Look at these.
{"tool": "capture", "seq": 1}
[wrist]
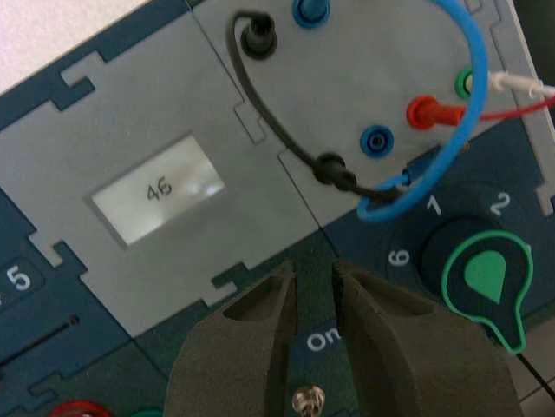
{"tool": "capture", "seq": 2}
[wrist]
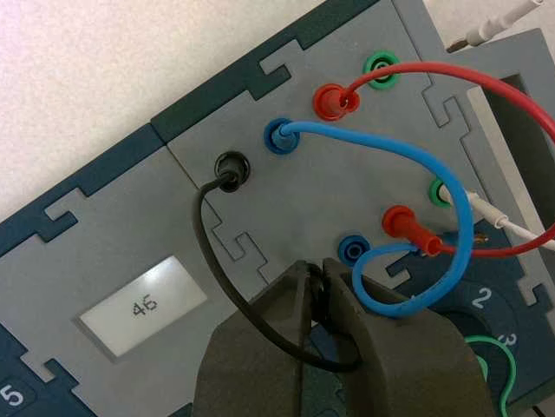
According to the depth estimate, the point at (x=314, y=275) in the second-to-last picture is 17.1cm from the camera.
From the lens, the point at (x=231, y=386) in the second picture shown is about 6.9cm away.
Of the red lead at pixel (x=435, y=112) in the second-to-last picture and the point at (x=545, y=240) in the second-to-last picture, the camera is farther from the point at (x=545, y=240) in the second-to-last picture.
